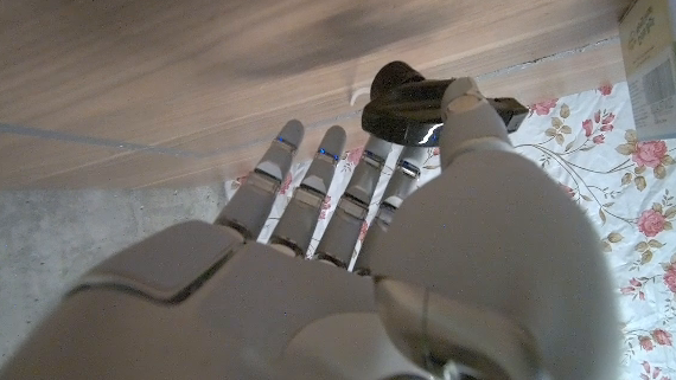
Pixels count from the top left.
the spot at pixel (x=119, y=317) distance from viewpoint - 48 mm
proximity winner the spot at pixel (x=184, y=120) vs the spot at pixel (x=198, y=24) - the spot at pixel (x=198, y=24)
distance camera to the spot at pixel (x=377, y=38) - 179 mm
